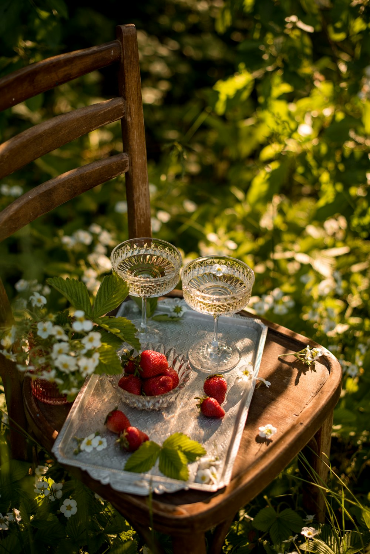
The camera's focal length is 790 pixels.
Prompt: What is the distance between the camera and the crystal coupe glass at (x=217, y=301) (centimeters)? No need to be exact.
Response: Approximately 101 centimeters.

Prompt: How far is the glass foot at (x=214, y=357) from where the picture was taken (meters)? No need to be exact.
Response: Approximately 1.07 meters.

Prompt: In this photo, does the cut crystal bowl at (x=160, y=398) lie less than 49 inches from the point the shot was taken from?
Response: Yes.

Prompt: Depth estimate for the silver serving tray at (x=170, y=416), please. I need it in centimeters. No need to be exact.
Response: Approximately 98 centimeters.

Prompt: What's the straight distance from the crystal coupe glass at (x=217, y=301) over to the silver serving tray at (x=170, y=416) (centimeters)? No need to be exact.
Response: Approximately 16 centimeters.

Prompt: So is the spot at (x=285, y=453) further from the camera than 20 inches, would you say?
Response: Yes.

